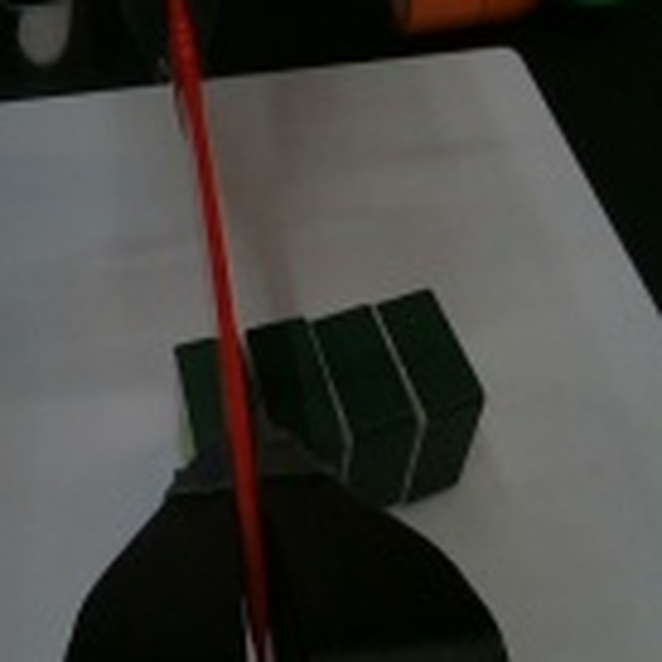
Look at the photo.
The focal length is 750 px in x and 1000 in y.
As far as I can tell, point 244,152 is 12 in from the camera.
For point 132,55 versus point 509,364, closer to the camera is point 509,364.
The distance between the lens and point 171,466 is 9 in.
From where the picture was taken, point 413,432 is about 8 in away.
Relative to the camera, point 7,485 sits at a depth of 9 in.
